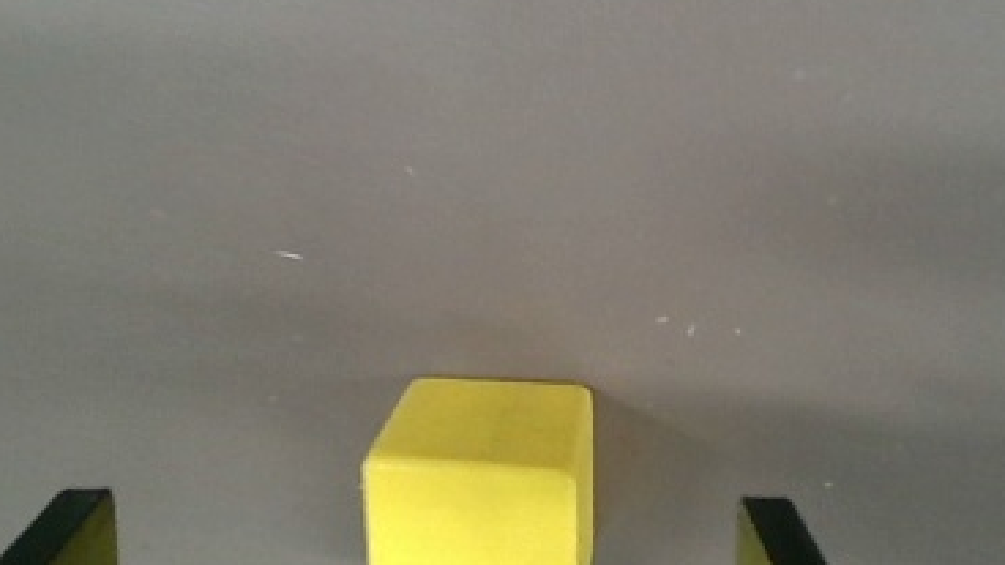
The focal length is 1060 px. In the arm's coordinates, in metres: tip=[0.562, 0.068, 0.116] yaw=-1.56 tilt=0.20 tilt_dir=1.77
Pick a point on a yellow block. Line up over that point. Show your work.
Yellow block: pixel (479, 522)
Spot straight below the gripper: (549, 297)
Gap right in the image ~ -0.009 m
Gap up in the image ~ -0.039 m
Image right, in the arm's axes = (cos(yaw), sin(yaw)) = (cos(-1.56), sin(-1.56)) = (0.011, -1.000)
Image up, in the arm's axes = (-sin(yaw), cos(yaw)) = (1.000, 0.011)
Move = gap right * image right + gap up * image up = -0.009 * (0.011, -1.000) + (-0.039) * (1.000, 0.011) = (-0.039, 0.009) m
Target = tip + move = (0.562, 0.068) + (-0.039, 0.009) = (0.523, 0.077) m
Distance to move = sqrt((-0.039)**2 + 0.009**2) = 0.040 m
Lined up before moving (within 0.02 m)? 0.040 >= 0.02, so no
